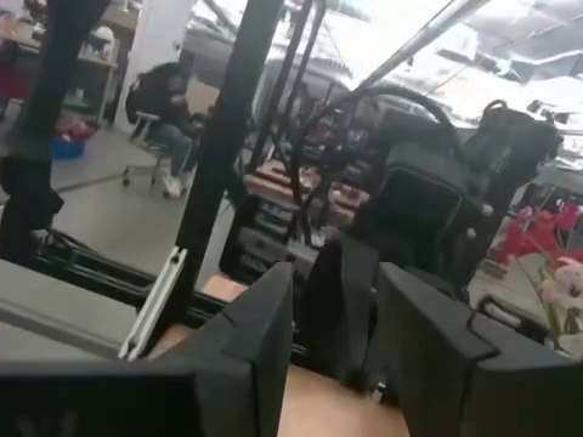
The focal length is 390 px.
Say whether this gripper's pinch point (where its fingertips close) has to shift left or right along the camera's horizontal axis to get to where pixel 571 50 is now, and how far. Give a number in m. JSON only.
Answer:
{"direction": "right", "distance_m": 2.577}

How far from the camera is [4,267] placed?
6.228 feet

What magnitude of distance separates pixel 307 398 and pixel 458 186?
371mm

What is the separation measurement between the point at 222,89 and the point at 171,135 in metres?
3.213

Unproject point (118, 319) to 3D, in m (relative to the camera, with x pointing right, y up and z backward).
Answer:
(-0.779, -0.456, -1.795)

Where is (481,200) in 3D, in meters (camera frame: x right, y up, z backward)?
(0.109, 0.010, -0.223)

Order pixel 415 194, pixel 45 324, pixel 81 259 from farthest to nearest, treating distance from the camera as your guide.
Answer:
1. pixel 45 324
2. pixel 81 259
3. pixel 415 194

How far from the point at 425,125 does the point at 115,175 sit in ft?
12.877

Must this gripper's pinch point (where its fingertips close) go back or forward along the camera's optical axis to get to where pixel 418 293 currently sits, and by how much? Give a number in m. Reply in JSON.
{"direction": "back", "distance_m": 0.025}

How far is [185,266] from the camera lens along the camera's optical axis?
1.723ft

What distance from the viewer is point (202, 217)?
518mm

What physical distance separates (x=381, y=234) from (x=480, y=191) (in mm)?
63

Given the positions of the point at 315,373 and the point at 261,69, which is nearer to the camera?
the point at 261,69

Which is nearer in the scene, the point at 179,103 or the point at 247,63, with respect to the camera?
the point at 247,63

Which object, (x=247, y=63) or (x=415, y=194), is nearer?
(x=415, y=194)

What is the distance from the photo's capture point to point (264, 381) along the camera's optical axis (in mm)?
64

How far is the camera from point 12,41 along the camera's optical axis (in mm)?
3367

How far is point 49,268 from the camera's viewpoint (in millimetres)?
553

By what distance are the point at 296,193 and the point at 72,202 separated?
307.6cm

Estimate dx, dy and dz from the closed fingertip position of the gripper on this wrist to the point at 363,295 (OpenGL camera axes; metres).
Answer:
(0.021, -0.019, -0.077)

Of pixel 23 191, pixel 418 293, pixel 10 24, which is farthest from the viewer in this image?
pixel 10 24

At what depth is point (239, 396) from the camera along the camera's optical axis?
4.9 centimetres

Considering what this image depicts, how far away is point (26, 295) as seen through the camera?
1755 mm

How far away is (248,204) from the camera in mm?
240

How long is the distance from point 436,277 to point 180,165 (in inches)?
139.87

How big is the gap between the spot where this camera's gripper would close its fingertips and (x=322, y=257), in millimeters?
110

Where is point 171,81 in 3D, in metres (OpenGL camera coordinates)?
(-1.028, 1.178, -3.404)
